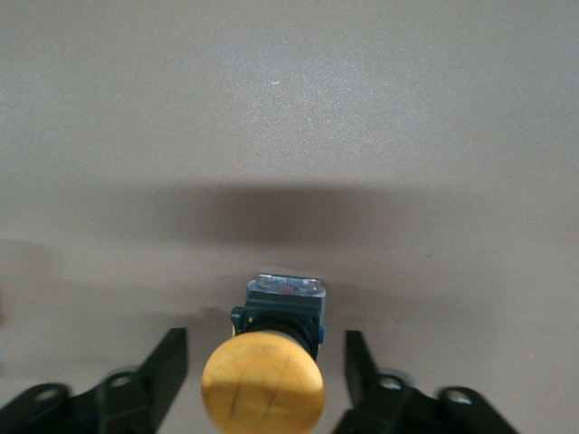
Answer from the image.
**Question:** What about the yellow cap, within 97 millimeters of the jaw tips? Return JSON.
**Answer:** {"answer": true}

